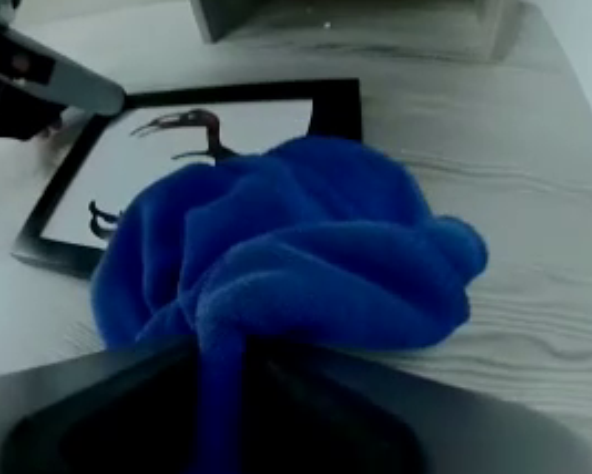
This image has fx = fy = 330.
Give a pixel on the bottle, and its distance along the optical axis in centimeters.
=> Not in this picture
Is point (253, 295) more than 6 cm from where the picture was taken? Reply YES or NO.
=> YES
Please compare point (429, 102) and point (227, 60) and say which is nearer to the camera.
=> Point (429, 102)
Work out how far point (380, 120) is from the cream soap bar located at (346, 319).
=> Not in this picture
